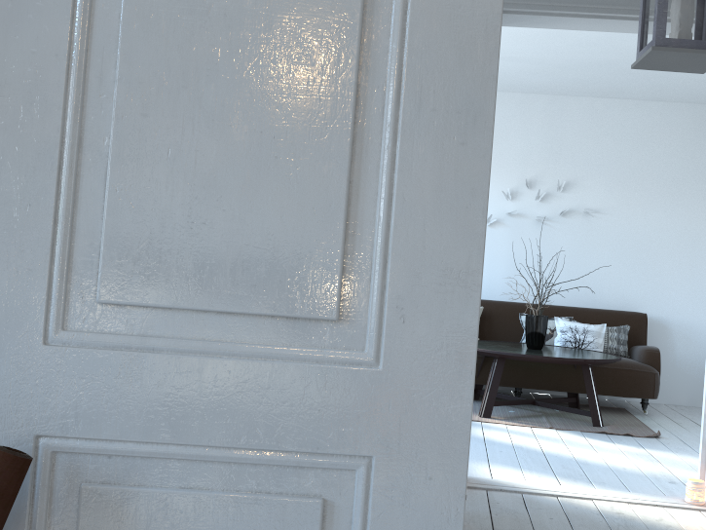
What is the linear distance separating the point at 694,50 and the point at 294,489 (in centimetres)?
194

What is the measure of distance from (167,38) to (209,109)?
0.34 feet

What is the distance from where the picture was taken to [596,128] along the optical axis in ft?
26.3

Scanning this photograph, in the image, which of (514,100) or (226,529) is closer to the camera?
(226,529)

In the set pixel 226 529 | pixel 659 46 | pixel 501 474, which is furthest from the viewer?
pixel 501 474

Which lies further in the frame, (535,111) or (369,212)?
(535,111)

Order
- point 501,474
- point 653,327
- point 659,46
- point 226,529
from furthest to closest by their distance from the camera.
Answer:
point 653,327
point 501,474
point 659,46
point 226,529

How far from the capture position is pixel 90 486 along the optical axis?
1.09m

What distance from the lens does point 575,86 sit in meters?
7.66

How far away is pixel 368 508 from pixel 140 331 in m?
0.37

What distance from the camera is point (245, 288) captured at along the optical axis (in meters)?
1.10

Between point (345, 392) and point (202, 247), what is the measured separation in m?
0.26

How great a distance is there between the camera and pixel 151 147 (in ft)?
3.58

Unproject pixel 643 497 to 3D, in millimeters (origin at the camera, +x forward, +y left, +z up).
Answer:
(4182, -1417, -1134)

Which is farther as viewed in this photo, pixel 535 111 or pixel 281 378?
pixel 535 111

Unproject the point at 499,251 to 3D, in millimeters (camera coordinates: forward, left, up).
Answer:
(8102, -1379, 124)

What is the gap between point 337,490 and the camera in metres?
1.11

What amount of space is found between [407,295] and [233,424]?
0.27m

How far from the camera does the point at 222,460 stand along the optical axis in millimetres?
1099

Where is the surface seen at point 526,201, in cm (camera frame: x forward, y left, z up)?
(808, -163, 60)

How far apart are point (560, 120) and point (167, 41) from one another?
738 cm

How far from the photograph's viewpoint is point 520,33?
20.3 feet

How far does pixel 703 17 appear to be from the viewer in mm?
2466
